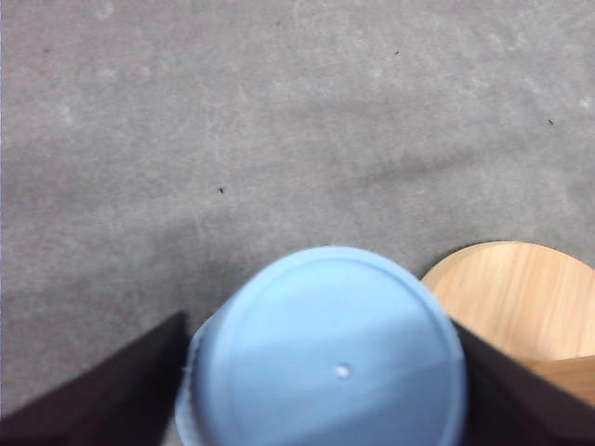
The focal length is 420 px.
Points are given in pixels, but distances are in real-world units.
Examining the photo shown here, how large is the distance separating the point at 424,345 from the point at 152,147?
180mm

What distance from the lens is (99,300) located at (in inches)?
7.43

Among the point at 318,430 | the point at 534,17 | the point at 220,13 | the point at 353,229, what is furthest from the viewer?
the point at 534,17

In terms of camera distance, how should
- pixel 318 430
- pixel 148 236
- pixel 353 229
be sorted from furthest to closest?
pixel 353 229, pixel 148 236, pixel 318 430

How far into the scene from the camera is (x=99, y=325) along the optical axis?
0.18 meters

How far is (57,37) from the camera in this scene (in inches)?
9.33

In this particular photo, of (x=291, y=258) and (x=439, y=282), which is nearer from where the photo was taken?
(x=291, y=258)

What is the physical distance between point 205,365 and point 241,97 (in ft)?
0.63

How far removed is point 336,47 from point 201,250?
0.16m

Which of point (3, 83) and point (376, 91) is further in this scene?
point (376, 91)

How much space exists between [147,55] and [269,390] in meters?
0.22

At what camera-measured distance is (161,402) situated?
0.10 meters

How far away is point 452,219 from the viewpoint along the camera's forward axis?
0.24 m

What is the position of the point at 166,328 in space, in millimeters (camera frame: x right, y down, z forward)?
(-38, 28, 112)

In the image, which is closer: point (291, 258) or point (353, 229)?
point (291, 258)

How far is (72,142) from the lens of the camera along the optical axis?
8.46 inches

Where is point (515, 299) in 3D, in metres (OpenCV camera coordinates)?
(0.104, 0.039, 0.215)

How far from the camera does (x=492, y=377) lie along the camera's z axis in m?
0.09

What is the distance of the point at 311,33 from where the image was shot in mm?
276

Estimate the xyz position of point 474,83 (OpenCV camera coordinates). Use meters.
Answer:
(0.112, -0.094, 0.288)

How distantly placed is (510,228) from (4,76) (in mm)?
290

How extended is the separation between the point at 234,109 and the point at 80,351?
145 mm

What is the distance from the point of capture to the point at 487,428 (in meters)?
0.09
